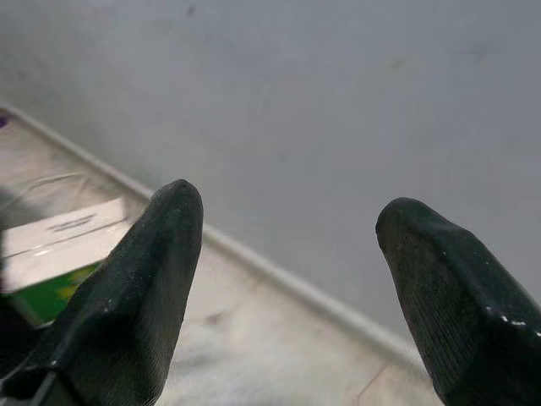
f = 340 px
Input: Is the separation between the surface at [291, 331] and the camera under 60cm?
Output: nope
